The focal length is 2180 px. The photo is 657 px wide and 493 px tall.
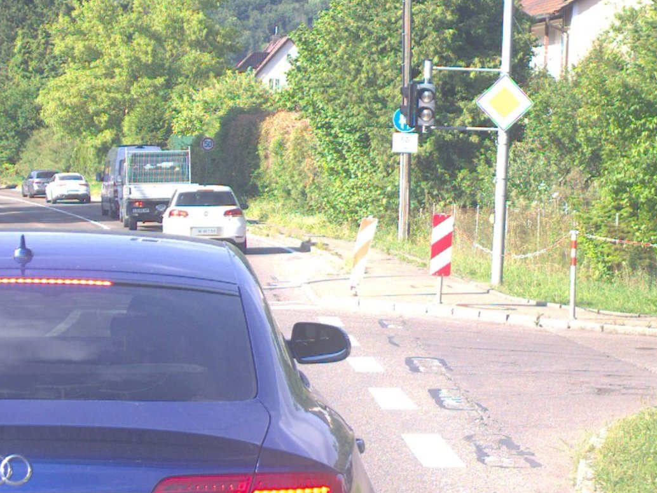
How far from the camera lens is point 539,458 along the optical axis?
12591 mm

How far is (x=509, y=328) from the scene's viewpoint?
81.6 ft

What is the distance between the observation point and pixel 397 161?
56399 mm

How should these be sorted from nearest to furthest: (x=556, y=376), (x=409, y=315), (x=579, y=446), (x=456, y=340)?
1. (x=579, y=446)
2. (x=556, y=376)
3. (x=456, y=340)
4. (x=409, y=315)

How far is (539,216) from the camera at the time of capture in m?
41.9

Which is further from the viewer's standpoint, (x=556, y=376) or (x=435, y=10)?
(x=435, y=10)

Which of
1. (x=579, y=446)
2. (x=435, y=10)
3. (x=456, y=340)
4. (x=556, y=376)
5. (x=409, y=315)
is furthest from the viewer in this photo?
(x=435, y=10)

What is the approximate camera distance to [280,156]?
7879cm

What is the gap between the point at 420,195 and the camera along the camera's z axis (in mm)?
54494

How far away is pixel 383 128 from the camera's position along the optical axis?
5353cm

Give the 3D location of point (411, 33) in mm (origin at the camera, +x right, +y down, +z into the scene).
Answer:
(2054, -5204, 53516)

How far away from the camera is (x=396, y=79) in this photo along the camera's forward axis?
175 ft

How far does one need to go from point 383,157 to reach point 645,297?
27.4 metres

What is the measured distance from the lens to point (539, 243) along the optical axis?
138 ft

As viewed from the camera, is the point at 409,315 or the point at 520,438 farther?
the point at 409,315

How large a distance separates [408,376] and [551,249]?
23425mm

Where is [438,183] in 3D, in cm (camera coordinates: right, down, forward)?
(273, -155, 5405)

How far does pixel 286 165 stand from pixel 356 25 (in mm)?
23923

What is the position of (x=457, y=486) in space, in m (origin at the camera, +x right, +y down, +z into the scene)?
(0.67, 1.23, 11.27)

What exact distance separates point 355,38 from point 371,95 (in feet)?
7.52

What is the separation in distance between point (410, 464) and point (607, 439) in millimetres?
1426

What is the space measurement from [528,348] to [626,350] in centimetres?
129

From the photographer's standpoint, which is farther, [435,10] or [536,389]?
[435,10]
